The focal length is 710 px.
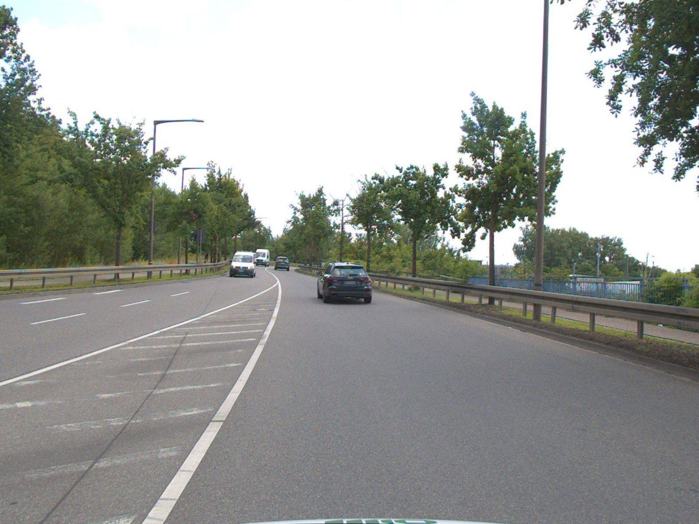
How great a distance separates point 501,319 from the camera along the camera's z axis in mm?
18370

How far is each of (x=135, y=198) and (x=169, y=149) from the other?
320 cm

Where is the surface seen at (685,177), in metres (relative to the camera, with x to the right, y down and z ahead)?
(6.38, -1.53, 13.45)

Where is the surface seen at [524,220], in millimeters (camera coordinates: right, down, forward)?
(5383, -1214, 21690)

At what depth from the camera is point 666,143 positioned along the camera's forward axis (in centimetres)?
1280

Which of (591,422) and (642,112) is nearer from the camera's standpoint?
(591,422)

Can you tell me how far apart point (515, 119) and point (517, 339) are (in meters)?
10.7

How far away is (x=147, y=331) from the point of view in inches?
597

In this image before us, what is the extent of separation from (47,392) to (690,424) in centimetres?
697

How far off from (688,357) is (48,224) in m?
34.7

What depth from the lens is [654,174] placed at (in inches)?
511

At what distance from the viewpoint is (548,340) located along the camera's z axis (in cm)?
1455

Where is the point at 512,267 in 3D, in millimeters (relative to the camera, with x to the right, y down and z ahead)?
(7624, 268, 33041)

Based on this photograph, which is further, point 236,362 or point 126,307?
point 126,307

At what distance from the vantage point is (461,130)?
2297 cm

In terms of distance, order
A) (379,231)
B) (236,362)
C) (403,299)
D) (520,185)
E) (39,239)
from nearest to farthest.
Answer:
1. (236,362)
2. (520,185)
3. (403,299)
4. (39,239)
5. (379,231)

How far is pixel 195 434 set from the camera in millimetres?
6409

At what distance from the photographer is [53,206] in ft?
124

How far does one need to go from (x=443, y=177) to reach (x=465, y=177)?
444 inches

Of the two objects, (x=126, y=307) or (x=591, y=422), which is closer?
(x=591, y=422)

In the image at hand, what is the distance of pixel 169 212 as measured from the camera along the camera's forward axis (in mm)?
45537

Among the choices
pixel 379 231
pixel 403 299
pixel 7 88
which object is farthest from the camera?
pixel 379 231

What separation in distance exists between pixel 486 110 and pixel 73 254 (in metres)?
31.3
